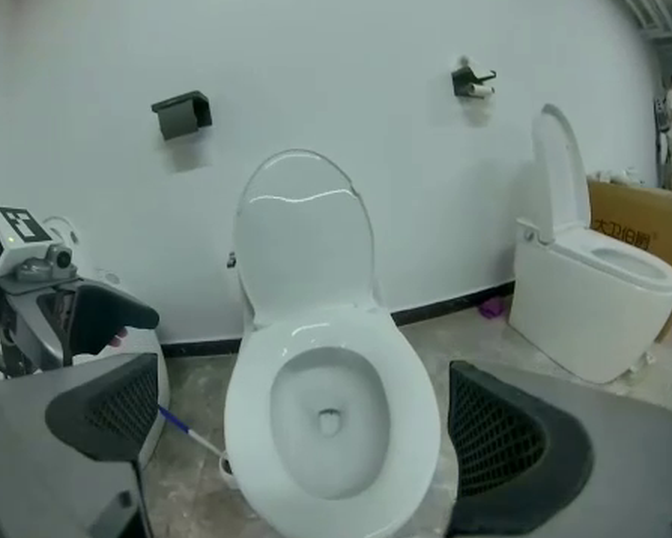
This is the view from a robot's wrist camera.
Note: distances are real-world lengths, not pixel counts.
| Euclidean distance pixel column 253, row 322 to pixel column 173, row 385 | 0.697 m |
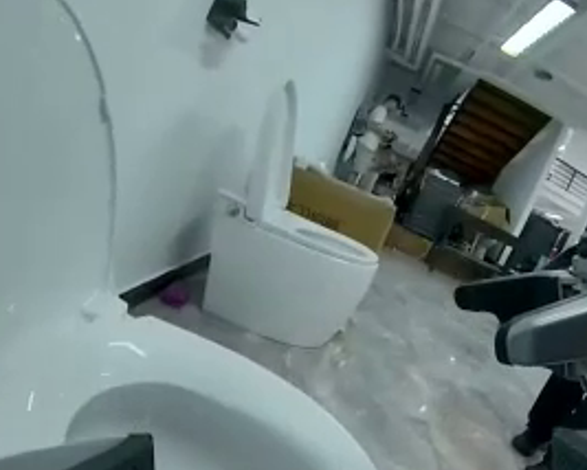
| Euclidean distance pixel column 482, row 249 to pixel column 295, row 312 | 3.519 m |
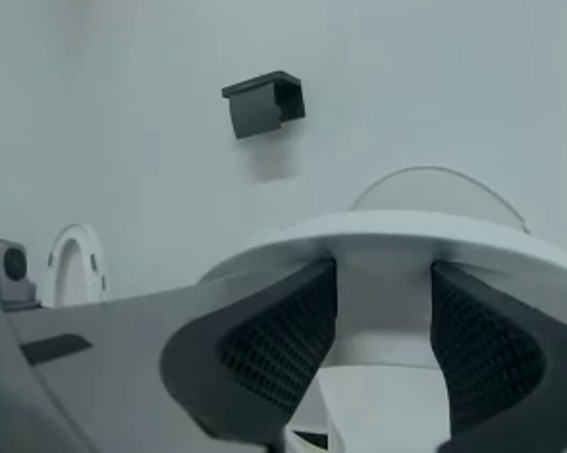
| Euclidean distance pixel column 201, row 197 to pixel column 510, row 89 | 0.893 m |
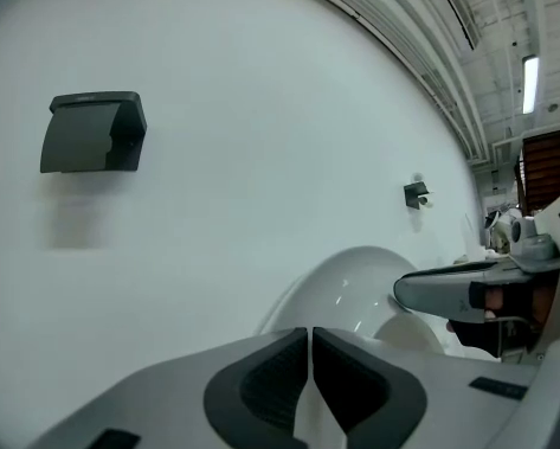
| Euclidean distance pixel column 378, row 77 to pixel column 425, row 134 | 0.645 m |
